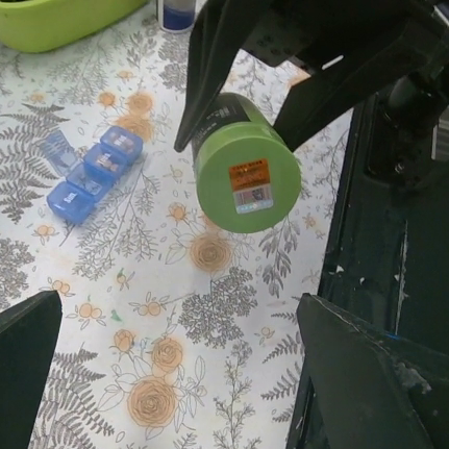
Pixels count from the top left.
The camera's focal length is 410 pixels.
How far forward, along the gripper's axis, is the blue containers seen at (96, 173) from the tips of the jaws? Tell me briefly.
23.8 centimeters.
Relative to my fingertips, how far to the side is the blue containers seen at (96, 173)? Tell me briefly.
Close to 8.7 centimeters left.
